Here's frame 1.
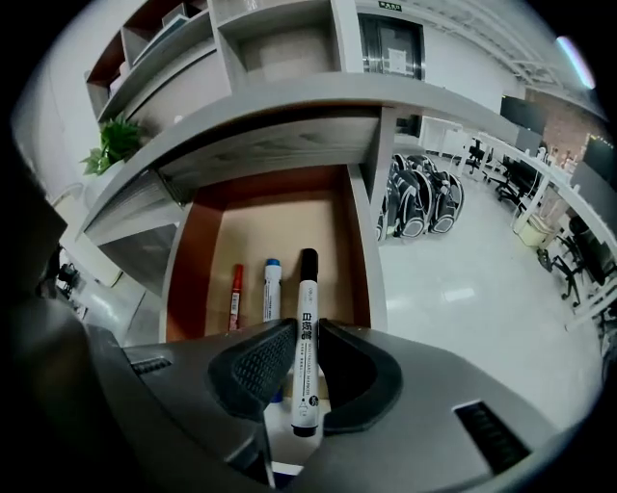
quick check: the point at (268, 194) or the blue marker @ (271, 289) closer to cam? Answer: The blue marker @ (271, 289)
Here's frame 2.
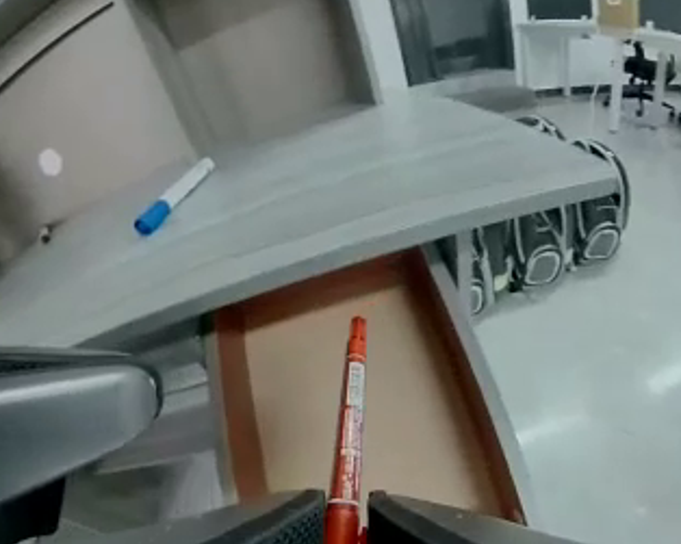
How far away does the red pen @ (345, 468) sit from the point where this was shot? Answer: 11 centimetres
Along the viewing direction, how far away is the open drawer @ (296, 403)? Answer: 26 centimetres
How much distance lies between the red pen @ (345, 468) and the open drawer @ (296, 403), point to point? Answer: 16 centimetres
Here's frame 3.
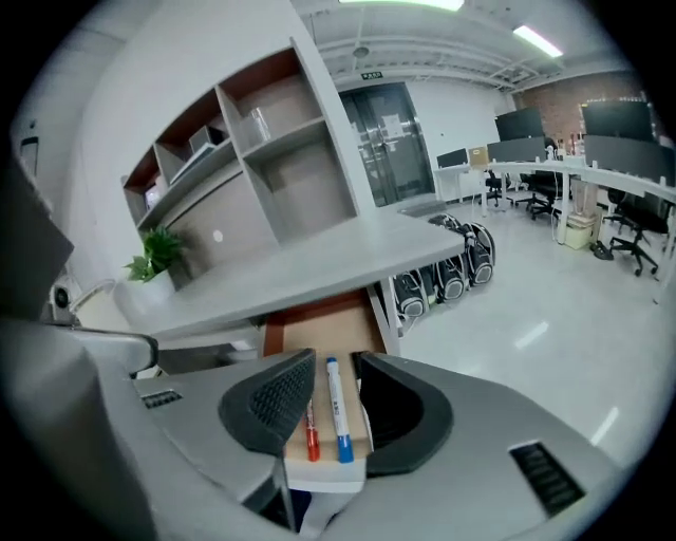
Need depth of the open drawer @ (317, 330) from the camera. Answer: 27 centimetres
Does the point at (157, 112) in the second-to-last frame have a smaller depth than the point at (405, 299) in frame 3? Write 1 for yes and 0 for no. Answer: 1
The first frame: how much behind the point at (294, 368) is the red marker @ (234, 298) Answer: 5 centimetres
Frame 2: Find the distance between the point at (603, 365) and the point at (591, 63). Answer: 341 centimetres
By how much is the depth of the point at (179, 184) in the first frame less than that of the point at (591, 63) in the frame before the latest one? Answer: 241 centimetres
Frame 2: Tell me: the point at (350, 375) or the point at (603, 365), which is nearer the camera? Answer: The point at (350, 375)
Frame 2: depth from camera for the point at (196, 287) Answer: 17 centimetres
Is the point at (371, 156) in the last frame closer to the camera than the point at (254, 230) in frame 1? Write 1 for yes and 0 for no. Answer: 0
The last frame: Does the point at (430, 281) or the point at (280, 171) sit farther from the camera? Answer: The point at (430, 281)
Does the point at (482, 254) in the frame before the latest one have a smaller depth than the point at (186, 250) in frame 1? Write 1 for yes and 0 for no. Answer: 0
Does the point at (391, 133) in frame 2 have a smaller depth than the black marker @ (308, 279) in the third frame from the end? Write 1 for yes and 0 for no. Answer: 0
